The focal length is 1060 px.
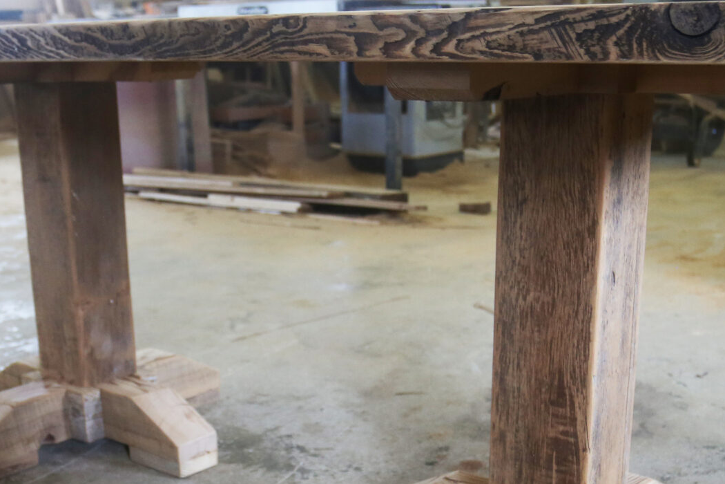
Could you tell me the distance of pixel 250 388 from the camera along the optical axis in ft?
7.92

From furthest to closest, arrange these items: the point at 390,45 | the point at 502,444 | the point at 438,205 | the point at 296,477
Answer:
the point at 438,205 → the point at 296,477 → the point at 502,444 → the point at 390,45

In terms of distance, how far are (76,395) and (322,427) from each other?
504 mm

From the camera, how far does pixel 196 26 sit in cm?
128

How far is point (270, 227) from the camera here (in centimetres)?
441

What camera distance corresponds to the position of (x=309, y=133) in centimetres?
618

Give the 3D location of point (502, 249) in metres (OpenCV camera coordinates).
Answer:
(0.18, 0.01, 1.41)

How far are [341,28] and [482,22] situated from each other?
0.57 feet

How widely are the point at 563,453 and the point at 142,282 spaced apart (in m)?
2.29

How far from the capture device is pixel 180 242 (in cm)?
411

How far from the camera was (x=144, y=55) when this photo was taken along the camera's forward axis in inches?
52.7

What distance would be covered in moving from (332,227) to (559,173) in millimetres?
3097

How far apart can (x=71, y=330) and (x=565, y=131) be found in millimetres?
1124

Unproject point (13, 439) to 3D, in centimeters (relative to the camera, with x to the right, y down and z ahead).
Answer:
(-66, 37, 194)

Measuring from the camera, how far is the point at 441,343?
108 inches

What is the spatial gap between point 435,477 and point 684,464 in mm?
536

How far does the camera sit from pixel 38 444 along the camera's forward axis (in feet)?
6.60

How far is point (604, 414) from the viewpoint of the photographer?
1402 millimetres

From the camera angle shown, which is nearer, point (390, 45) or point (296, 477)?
point (390, 45)

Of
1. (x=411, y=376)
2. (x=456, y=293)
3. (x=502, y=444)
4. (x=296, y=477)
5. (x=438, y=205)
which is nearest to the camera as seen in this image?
(x=502, y=444)

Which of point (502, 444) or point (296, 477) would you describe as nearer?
point (502, 444)

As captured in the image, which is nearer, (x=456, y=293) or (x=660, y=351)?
(x=660, y=351)

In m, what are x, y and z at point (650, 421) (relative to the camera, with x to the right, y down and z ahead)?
(0.61, 0.38, 2.22)
